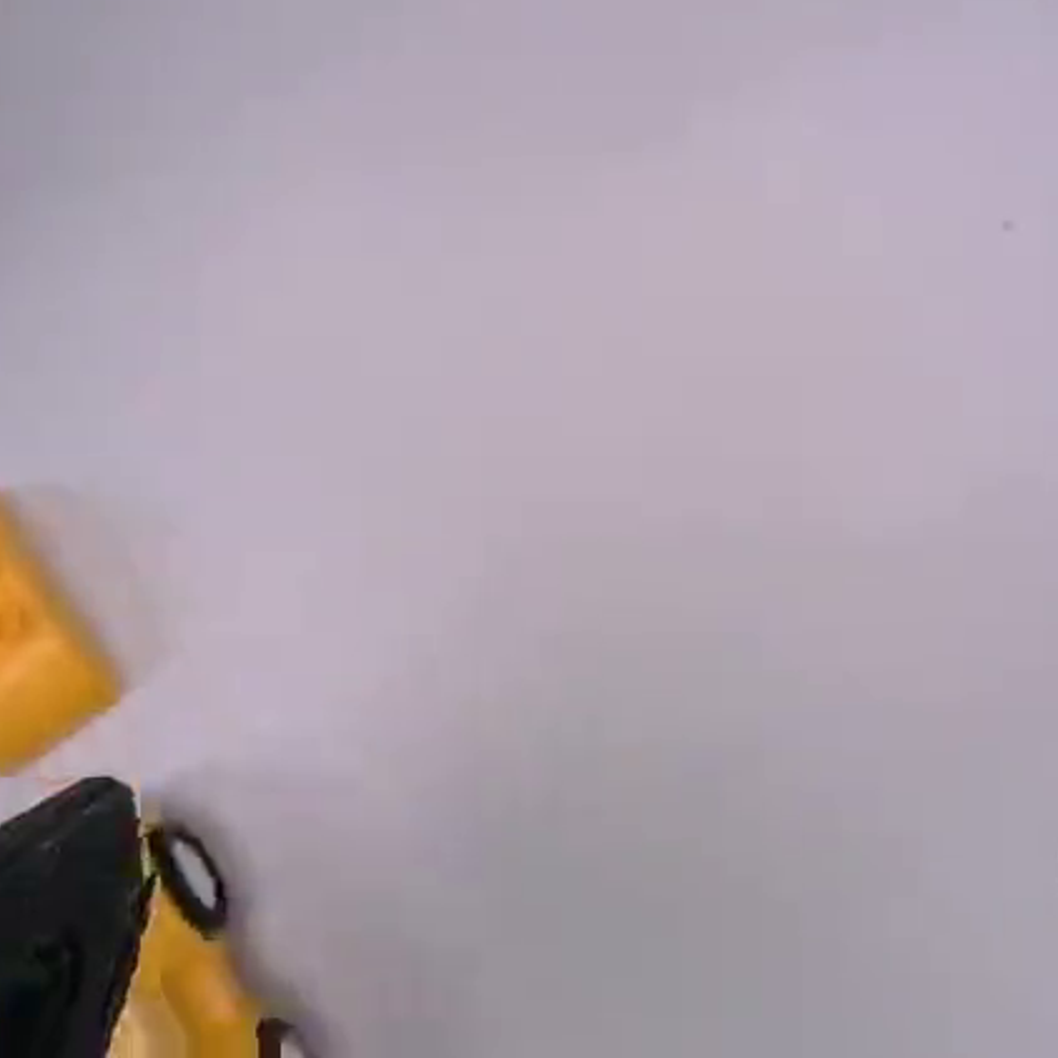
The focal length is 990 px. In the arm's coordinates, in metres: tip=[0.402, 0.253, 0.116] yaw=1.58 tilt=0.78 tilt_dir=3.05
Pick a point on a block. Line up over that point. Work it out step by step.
Block: pixel (8, 675)
Spot straight below the gripper: (549, 811)
Offset right in the image ≈ -0.122 m
Offset up in the image ≈ 0.029 m
Image right, in the arm's axes = (cos(yaw), sin(yaw)) = (cos(1.58), sin(1.58)) = (-0.009, 1.000)
Image up, in the arm's axes = (-sin(yaw), cos(yaw)) = (-1.000, -0.009)
Move = offset right × image right + offset up × image up = -0.122 × (-0.009, 1.000) + 0.029 × (-1.000, -0.009) = (-0.028, -0.122) m
New position = tip + move = (0.402, 0.253) + (-0.028, -0.122) = (0.374, 0.131) m
Distance to move = √((-0.028)² + (-0.122)²) = 0.125 m
Lined up before moving (within 0.02 m)? 0.125 ≥ 0.02, so no
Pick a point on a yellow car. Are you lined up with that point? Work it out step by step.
Yellow car: pixel (191, 1009)
Spot straight below the gripper: (549, 811)
Offset right in the image ≈ -0.073 m
Offset up in the image ≈ -0.038 m
Image right, in the arm's axes = (cos(yaw), sin(yaw)) = (cos(1.58), sin(1.58)) = (-0.009, 1.000)
Image up, in the arm's axes = (-sin(yaw), cos(yaw)) = (-1.000, -0.009)
Move = offset right × image right + offset up × image up = -0.073 × (-0.009, 1.000) + (-0.038) × (-1.000, -0.009) = (0.039, -0.073) m
New position = tip + move = (0.402, 0.253) + (0.039, -0.073) = (0.441, 0.180) m
Distance to move = √(0.039² + (-0.073)²) = 0.083 m
Lined up (within 0.02 m)? 0.083 ≥ 0.02, so no
